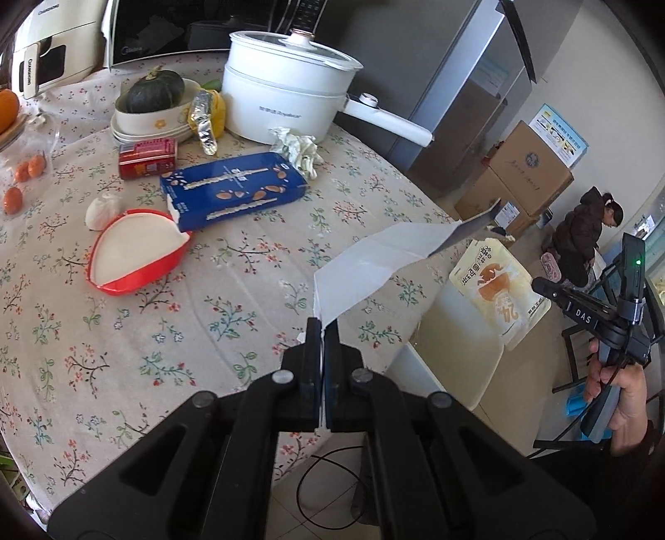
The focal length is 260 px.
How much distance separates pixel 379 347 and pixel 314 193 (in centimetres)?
23.1

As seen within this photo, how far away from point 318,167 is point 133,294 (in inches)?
13.14

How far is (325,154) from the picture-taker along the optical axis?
44.3 cm

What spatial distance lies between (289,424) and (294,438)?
15.1 cm

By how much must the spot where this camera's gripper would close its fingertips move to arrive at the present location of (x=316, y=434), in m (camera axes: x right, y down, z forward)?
(-0.005, 0.116, 0.055)

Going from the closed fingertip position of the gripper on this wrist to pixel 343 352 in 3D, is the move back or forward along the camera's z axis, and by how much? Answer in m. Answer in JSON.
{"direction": "back", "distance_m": 0.036}

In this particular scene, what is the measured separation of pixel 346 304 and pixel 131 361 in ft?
0.646

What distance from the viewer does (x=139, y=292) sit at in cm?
20.3

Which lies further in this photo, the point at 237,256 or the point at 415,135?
the point at 415,135

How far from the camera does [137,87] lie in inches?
9.32

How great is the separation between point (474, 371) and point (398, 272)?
0.280 meters

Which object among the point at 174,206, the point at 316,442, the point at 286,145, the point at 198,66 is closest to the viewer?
the point at 316,442

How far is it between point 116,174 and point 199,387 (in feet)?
1.027

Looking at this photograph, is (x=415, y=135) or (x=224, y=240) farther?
(x=415, y=135)

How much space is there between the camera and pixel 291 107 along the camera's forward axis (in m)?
0.330

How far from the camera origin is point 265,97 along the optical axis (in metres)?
0.311

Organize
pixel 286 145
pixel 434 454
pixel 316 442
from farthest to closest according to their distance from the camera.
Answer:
pixel 286 145 > pixel 316 442 > pixel 434 454

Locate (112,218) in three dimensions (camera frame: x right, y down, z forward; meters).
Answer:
(-0.241, -0.050, 0.218)

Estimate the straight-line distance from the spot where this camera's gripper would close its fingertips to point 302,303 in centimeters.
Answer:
13.1

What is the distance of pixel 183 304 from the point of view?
0.706 feet

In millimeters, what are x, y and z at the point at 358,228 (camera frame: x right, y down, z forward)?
(51, -46, 351)

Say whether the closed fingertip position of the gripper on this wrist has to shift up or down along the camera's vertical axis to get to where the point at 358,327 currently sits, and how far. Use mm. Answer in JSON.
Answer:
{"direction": "down", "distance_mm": 35}

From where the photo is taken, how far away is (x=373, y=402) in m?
0.066

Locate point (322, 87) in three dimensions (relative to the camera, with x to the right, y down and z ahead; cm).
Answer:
(0.1, -25.8, 31.6)

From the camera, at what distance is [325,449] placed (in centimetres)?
43.0

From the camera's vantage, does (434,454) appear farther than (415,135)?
No

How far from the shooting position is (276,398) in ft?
0.228
